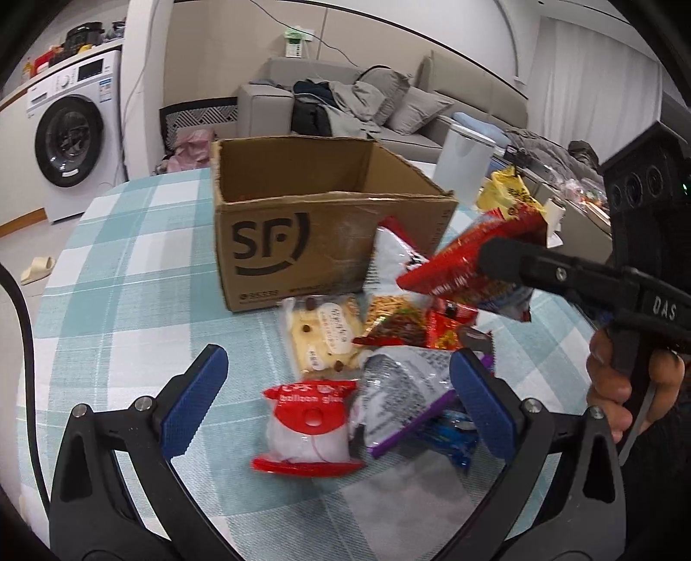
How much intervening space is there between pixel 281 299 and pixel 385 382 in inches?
5.97

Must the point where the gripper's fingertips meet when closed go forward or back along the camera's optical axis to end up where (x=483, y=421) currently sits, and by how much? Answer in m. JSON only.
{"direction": "back", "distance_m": 0.053}

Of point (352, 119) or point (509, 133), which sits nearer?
point (352, 119)

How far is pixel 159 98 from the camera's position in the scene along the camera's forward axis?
133.0cm

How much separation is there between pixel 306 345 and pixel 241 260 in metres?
0.09

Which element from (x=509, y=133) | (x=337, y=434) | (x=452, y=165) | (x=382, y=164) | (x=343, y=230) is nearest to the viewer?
(x=337, y=434)

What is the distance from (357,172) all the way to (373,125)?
58.36 inches

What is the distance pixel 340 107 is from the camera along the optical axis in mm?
1493

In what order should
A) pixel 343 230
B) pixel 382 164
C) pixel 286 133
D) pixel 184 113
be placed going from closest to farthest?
pixel 343 230 → pixel 382 164 → pixel 286 133 → pixel 184 113

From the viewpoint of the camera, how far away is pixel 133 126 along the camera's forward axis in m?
1.00

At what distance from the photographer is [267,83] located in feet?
5.29

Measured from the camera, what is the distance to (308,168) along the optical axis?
378 mm

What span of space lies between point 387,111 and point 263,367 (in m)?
2.03

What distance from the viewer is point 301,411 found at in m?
0.17

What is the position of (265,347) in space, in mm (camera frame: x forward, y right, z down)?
(242, -70, 73)

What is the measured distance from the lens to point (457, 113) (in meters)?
2.24

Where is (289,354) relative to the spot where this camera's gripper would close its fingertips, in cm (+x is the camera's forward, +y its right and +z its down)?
(11.1, -4.6, 4.5)

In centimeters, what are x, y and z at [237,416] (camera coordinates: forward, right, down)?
(18.7, -8.4, 12.1)

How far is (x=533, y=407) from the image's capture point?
0.06m

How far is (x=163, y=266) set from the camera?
0.29 meters

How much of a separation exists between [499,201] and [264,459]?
106.7cm

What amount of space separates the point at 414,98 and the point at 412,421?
2.24 metres

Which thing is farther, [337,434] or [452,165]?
[452,165]

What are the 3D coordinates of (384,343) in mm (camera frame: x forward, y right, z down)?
(236, 42, 67)

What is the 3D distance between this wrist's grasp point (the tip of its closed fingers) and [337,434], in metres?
0.09

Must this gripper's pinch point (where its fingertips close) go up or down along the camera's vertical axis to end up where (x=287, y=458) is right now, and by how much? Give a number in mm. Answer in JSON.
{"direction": "down", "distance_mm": 96}
